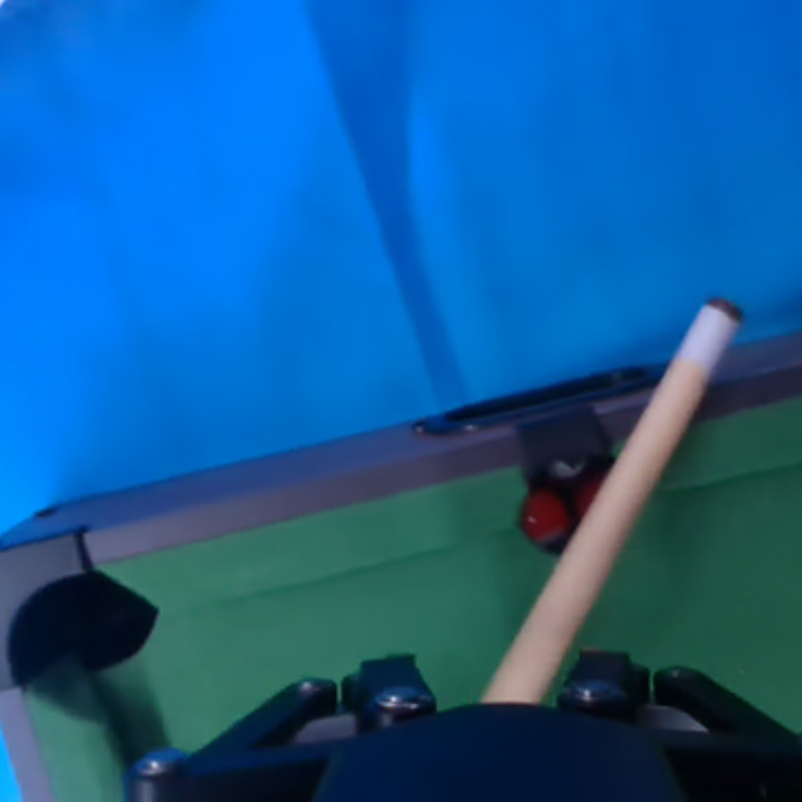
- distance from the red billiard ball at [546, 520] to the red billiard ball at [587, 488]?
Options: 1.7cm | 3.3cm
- 1.7cm
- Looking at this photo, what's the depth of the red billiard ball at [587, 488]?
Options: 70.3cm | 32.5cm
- 32.5cm
